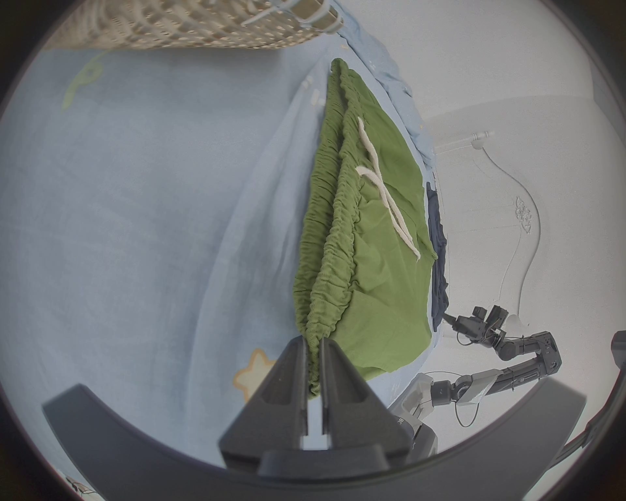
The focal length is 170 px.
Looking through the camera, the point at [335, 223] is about 10.8 centimetres away.
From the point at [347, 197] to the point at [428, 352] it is 75.1 centimetres.
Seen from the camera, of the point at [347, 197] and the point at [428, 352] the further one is the point at [428, 352].
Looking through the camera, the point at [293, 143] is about 11.6 centimetres away.
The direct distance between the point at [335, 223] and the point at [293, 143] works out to 7.2 centimetres.
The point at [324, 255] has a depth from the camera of 10.2 centimetres.
